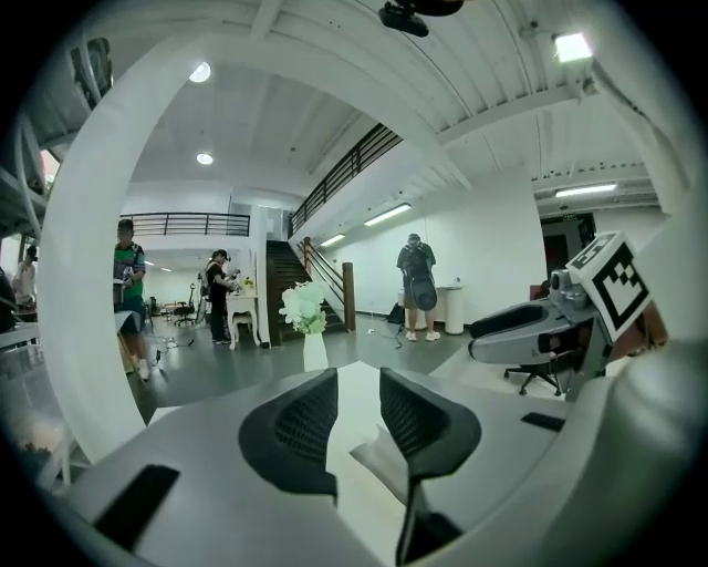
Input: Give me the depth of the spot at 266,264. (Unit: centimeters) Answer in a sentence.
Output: From the lens, the spot at 266,264 is about 231.2 centimeters away.
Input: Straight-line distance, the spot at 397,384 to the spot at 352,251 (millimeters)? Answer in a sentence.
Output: The Euclidean distance from the spot at 397,384 to the spot at 352,251 measures 4715 millimeters.
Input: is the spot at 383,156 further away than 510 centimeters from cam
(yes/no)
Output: no
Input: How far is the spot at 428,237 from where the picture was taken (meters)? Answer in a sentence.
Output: Seen from the camera, the spot at 428,237 lies at a depth of 2.999 meters.
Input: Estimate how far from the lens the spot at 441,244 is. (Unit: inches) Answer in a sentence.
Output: The spot at 441,244 has a depth from the camera of 109.9 inches.
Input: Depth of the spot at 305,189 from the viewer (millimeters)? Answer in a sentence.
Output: From where the picture was taken, the spot at 305,189 is about 5502 millimeters away.
